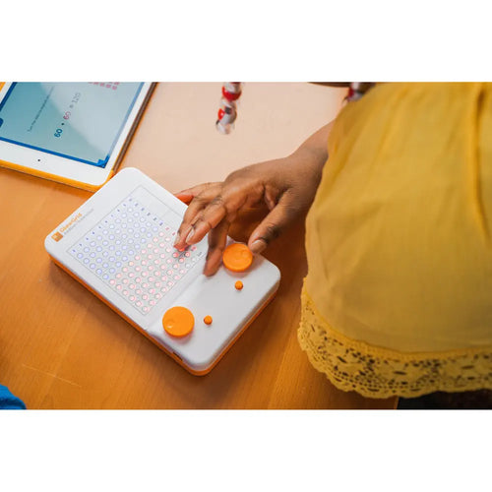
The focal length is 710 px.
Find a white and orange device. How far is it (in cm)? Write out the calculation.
Pixel: (160, 271)
Edge pixels: (74, 212), (245, 328)
Size in the image = √((245 - 74)² + (328 - 212)²) = 207 px
Physical size ≈ 22.4 cm
Depth = focal length × physical size / size in the image = 710 × 22.4 / 207 = 76.8 cm
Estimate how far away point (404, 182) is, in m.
0.57
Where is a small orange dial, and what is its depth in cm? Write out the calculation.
Pixel: (178, 321)
Edge pixels: (162, 319), (194, 323)
Size in the image = √((194 - 162)² + (323 - 319)²) = 32 px
Physical size ≈ 3.3 cm
Depth = focal length × physical size / size in the image = 710 × 3.3 / 32 = 73.2 cm
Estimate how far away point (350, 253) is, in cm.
59.8
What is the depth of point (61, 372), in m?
0.75
